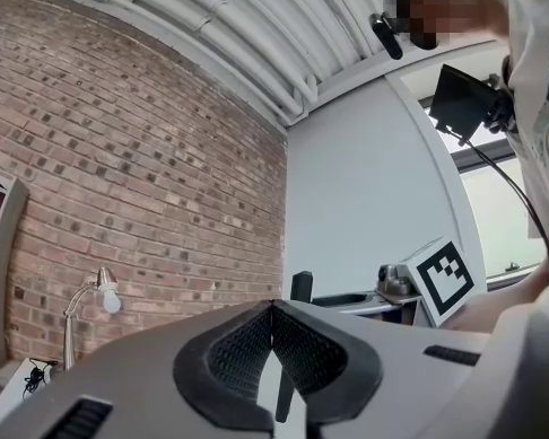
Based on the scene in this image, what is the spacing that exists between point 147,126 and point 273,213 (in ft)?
3.092

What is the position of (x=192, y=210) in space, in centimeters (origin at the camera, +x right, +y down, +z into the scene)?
(-40.0, -4.5, 78.7)

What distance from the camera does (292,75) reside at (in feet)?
3.308

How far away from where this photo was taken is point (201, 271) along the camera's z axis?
0.758 metres

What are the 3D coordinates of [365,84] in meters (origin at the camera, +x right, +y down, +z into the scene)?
(0.809, -1.211, 1.185)

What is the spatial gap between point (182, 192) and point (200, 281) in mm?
438

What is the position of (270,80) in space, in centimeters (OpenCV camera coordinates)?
(-2.8, -102.6, 105.9)

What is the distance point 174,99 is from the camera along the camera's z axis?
0.786 metres

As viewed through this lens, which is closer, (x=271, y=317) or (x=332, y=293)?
(x=271, y=317)

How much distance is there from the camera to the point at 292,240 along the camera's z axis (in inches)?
48.70

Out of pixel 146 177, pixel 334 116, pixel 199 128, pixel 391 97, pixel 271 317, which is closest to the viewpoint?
pixel 271 317

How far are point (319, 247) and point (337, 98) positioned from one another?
138.8 cm

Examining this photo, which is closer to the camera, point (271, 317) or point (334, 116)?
point (271, 317)

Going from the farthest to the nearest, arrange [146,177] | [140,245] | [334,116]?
[334,116] > [146,177] > [140,245]

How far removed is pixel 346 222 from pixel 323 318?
39.91 inches

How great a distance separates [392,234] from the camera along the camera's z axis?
2.628ft

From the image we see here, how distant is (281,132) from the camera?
159.6 centimetres

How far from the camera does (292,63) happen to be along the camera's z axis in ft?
4.039

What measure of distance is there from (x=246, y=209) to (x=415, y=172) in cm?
102.5

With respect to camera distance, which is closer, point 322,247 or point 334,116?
point 322,247

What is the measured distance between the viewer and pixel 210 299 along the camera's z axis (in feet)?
2.489

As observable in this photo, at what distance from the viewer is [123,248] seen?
1.728 feet

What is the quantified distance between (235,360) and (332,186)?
119.6 centimetres
